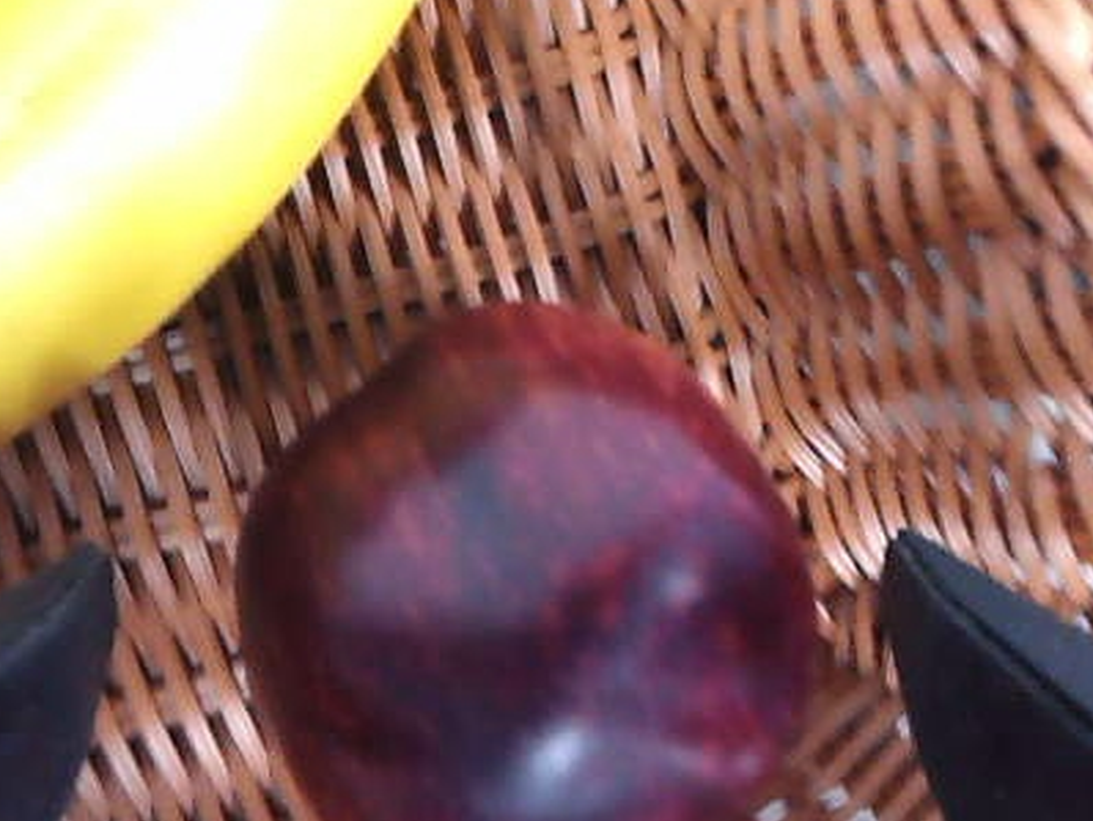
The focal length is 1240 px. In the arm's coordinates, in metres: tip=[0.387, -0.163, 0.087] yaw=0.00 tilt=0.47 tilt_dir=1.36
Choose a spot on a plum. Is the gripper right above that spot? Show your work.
Plum: pixel (523, 616)
Going straight down, the gripper lands at: (513, 573)
Offset right in the picture ~ 0.000 m
Offset up in the picture ~ -0.002 m
Picture right, in the arm's axes = (cos(yaw), sin(yaw)) = (cos(0.00), sin(0.00)) = (1.000, 0.000)
Picture up, in the arm's axes = (-sin(yaw), cos(yaw)) = (0.000, 1.000)
Move = offset right * picture right + offset up * picture up = 0.000 * (1.000, 0.000) + (-0.002) * (0.000, 1.000) = (0.000, -0.002) m
Goal = tip + move = (0.387, -0.163) + (0.000, -0.002) = (0.387, -0.165) m
Length of the move = sqrt(0.000**2 + (-0.002)**2) = 0.002 m
Lined up (within 0.02 m)? 0.002 < 0.02, so yes
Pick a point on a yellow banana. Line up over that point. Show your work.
Yellow banana: pixel (75, 133)
Going straight down, the gripper lands at: (513, 573)
Offset right in the picture ~ -0.043 m
Offset up in the picture ~ 0.044 m
Picture right, in the arm's axes = (cos(yaw), sin(yaw)) = (cos(0.00), sin(0.00)) = (1.000, 0.000)
Picture up, in the arm's axes = (-sin(yaw), cos(yaw)) = (0.000, 1.000)
Move = offset right * picture right + offset up * picture up = -0.043 * (1.000, 0.000) + 0.044 * (0.000, 1.000) = (-0.043, 0.044) m
Goal = tip + move = (0.387, -0.163) + (-0.043, 0.044) = (0.344, -0.119) m
Length of the move = sqrt((-0.043)**2 + 0.044**2) = 0.062 m
Lined up to begin with (within 0.02 m)? 0.062 >= 0.02, so no
